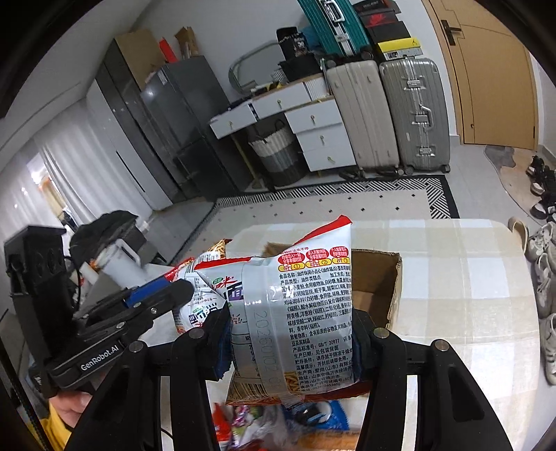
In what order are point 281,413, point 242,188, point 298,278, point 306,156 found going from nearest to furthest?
point 298,278, point 281,413, point 306,156, point 242,188

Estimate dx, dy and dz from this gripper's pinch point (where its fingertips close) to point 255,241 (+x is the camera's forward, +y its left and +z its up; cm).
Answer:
(43.4, 8.7, 3.4)

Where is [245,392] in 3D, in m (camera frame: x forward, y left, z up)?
(0.086, 0.021, -0.077)

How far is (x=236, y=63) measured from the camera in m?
1.431

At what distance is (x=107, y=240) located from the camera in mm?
1247

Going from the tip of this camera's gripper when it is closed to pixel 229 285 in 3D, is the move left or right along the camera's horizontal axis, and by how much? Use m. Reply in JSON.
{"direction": "left", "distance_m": 0.030}

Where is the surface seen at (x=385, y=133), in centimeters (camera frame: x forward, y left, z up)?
(115.0, -63.4, 69.1)

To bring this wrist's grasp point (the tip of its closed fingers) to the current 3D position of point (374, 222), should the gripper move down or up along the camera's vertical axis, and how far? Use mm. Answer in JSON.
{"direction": "up", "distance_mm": 75}

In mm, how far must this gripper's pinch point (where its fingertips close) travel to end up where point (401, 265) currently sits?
163

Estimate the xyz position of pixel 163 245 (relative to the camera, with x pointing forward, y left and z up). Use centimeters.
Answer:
(215.5, 143.2, -5.3)

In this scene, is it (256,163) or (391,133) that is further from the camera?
(256,163)

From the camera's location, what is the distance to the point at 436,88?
75.6 centimetres

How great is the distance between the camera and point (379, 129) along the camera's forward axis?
1.152 metres

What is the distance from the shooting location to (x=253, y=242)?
55.9 centimetres

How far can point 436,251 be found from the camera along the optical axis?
0.322 meters

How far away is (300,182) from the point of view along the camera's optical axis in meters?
1.792

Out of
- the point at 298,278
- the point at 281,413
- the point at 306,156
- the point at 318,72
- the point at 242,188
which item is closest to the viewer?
the point at 298,278

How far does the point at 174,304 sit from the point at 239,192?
2.061 m

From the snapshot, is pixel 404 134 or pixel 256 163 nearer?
pixel 404 134

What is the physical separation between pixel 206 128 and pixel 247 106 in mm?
562

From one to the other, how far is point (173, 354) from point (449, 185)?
1543mm

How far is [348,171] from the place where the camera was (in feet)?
5.106

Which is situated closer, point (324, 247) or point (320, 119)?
point (324, 247)

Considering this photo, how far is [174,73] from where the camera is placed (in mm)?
1260

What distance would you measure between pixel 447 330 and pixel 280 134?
1648 mm

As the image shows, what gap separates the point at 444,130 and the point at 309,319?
1.460m

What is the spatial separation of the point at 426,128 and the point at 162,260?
2.380 m
